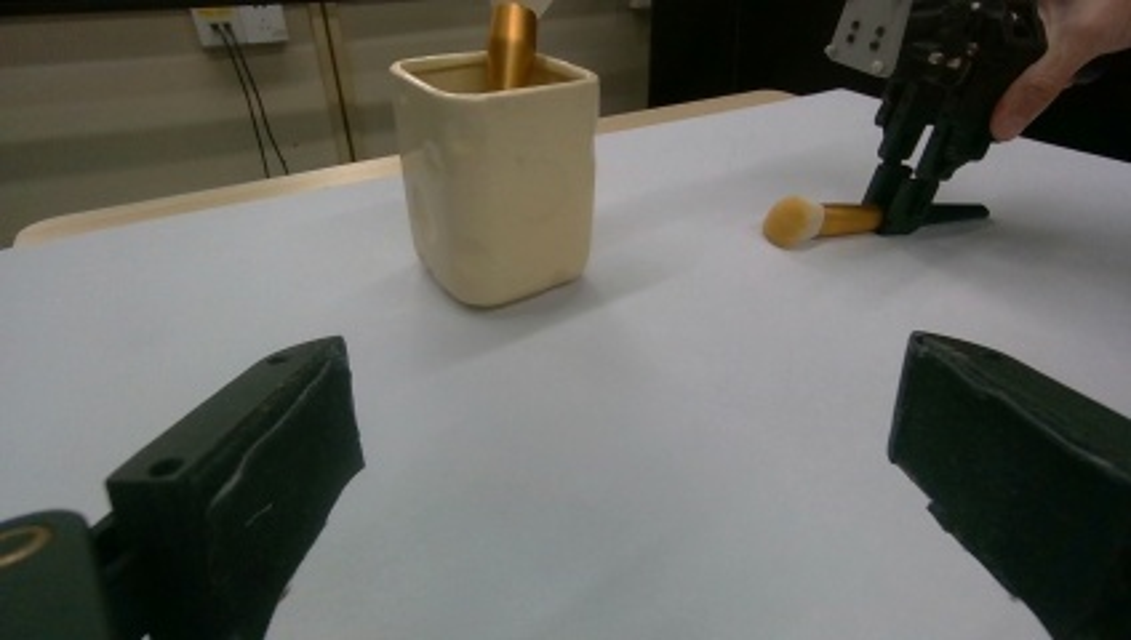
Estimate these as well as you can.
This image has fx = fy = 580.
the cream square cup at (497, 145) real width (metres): 0.10
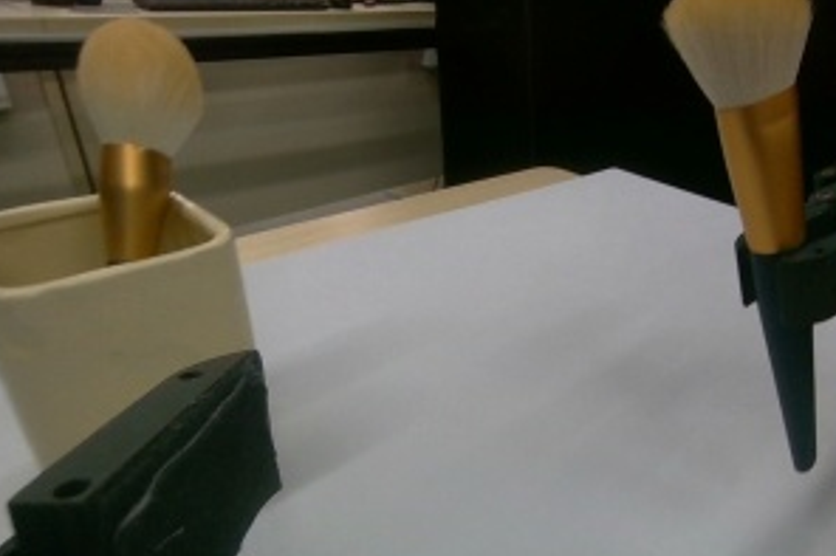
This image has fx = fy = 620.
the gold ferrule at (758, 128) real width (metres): 0.02
